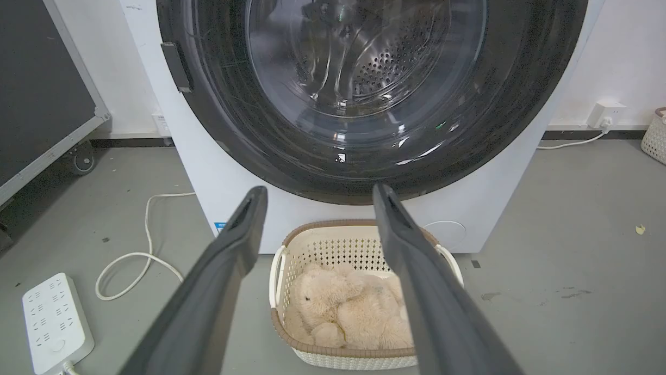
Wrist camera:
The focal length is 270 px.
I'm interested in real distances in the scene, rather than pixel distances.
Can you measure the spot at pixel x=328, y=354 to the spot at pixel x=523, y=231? 63.0 centimetres
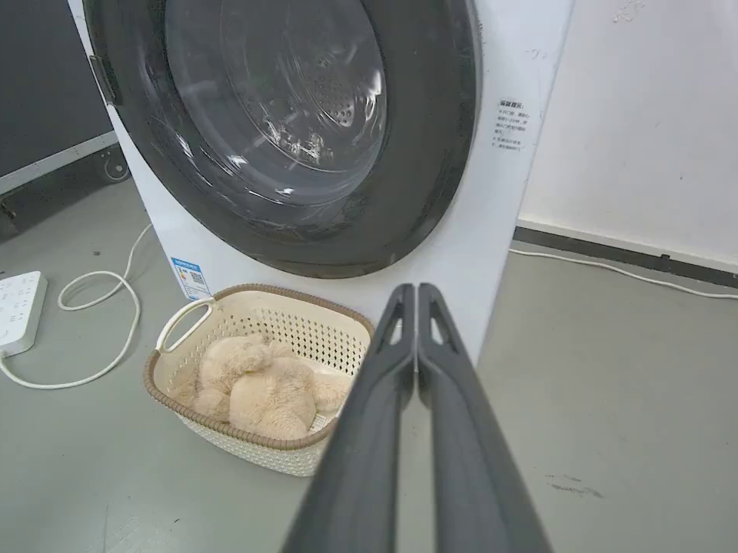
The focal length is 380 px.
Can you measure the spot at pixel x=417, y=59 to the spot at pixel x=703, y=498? 72.2 centimetres
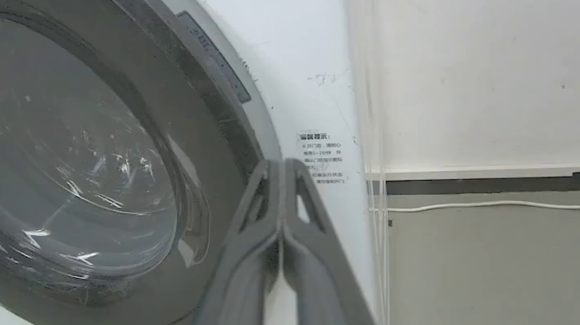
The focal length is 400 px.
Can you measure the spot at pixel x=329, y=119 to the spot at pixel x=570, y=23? 66.6 centimetres
